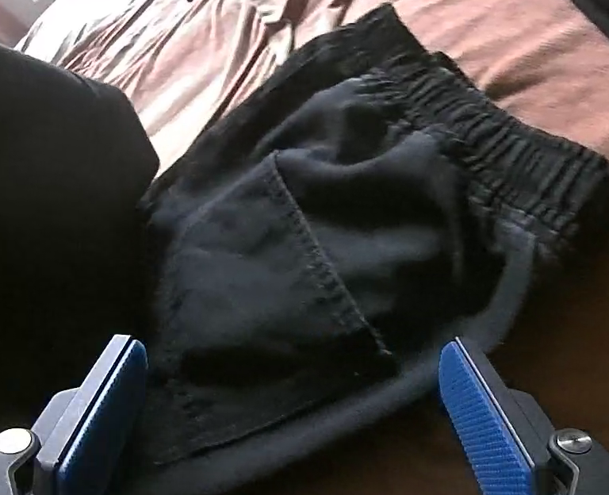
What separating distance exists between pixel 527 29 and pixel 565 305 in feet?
0.60

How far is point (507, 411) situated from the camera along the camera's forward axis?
0.273 ft

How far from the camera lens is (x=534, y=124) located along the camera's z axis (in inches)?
9.15

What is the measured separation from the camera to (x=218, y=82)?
465 millimetres

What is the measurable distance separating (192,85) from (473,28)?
0.31 meters

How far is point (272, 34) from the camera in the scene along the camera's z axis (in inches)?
17.87

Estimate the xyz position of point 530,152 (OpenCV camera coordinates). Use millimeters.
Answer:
(90, -37, 182)

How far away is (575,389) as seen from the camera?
6.45 inches

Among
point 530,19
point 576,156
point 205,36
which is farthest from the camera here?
point 205,36

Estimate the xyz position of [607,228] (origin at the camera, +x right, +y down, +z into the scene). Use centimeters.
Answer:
(11.2, -0.6, 16.0)

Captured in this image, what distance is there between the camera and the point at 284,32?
0.44 m

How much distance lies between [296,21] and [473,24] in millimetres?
203

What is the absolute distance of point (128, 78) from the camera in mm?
615

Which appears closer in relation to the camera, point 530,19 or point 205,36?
point 530,19

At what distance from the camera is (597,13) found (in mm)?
233

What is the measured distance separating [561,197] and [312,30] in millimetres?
318

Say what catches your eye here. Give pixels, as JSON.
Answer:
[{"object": "black pants", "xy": [363, 220]}]
